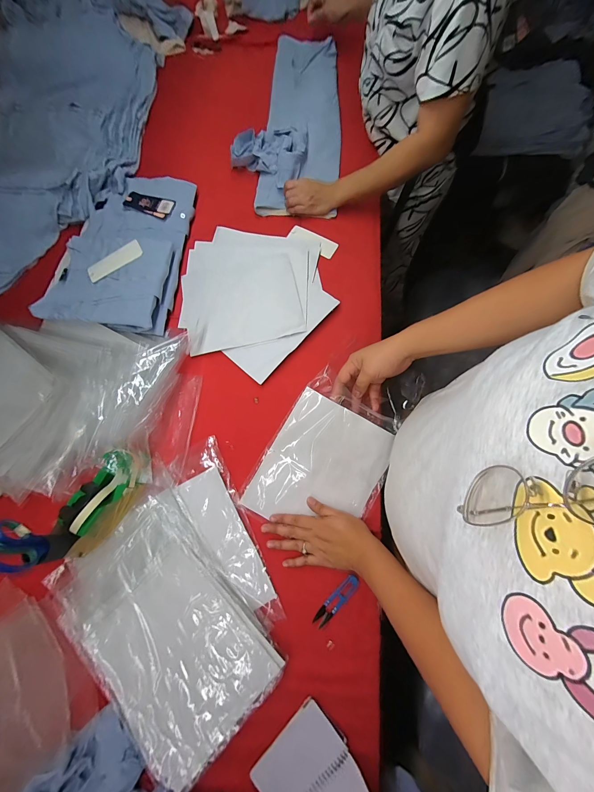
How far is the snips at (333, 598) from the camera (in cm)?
50.9
